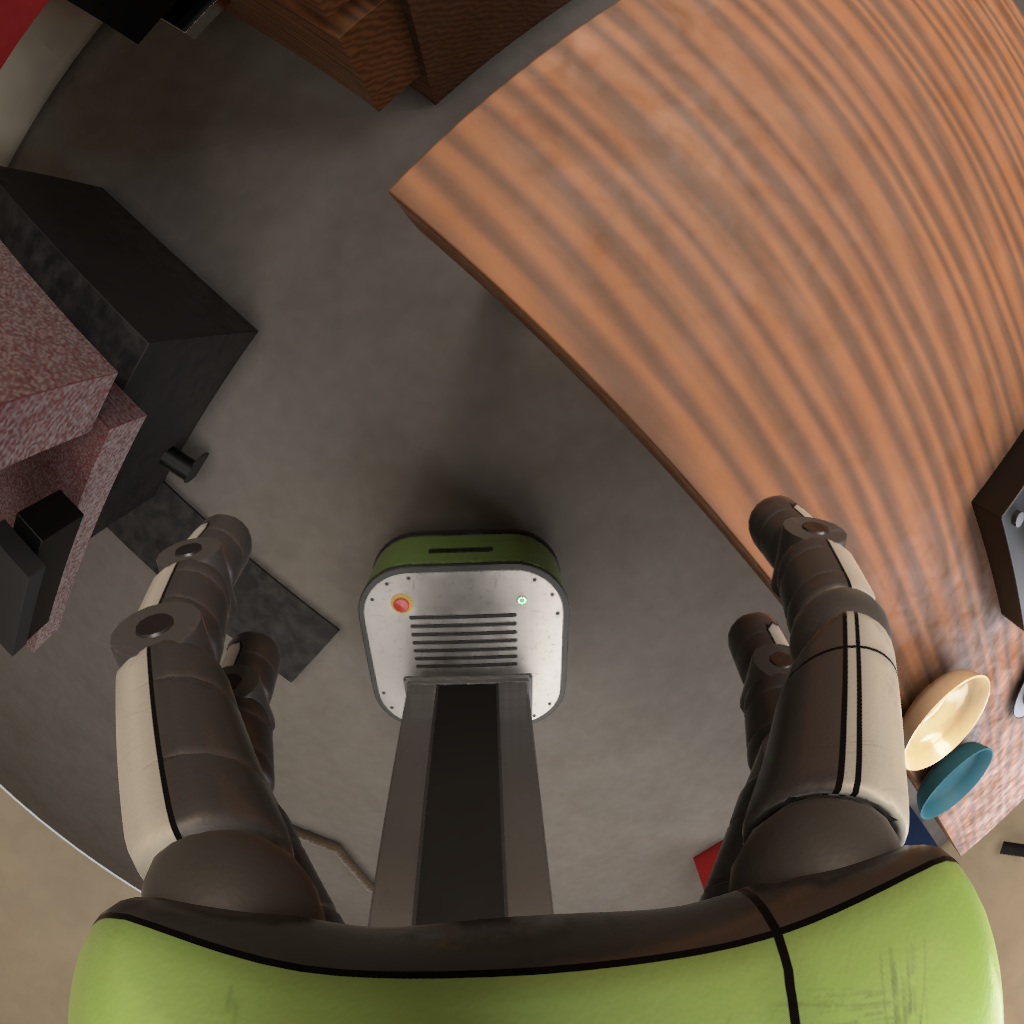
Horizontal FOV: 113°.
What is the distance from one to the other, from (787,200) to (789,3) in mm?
188

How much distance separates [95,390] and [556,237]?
0.626 m

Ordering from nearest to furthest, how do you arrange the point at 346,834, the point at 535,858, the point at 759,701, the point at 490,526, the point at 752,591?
1. the point at 759,701
2. the point at 535,858
3. the point at 490,526
4. the point at 752,591
5. the point at 346,834

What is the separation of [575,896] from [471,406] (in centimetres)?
226.4

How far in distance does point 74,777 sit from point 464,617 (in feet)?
7.953

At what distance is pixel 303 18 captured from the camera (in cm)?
47.7

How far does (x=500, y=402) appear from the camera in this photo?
1172mm

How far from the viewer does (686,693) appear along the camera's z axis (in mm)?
1515

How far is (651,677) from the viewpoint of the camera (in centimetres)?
148.0

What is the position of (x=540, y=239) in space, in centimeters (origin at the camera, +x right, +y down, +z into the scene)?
(1.8, -17.2, 29.5)

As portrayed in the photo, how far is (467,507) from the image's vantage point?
49.62 inches

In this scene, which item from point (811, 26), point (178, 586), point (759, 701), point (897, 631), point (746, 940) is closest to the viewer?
point (746, 940)

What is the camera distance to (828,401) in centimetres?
33.8

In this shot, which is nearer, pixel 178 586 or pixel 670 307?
pixel 178 586

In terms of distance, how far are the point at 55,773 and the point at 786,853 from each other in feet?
10.420

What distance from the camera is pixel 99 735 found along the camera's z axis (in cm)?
155.1

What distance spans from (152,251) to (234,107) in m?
0.416

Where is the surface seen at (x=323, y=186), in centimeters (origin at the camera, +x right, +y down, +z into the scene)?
(-43.1, -74.4, 96.7)

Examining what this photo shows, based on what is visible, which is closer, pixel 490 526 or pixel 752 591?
pixel 490 526

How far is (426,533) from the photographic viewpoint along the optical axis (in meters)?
1.192

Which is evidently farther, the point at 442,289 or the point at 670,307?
the point at 442,289

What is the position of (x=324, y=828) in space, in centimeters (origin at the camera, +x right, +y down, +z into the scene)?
(-75.6, 127.6, 172.1)

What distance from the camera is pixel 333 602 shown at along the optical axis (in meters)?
1.342
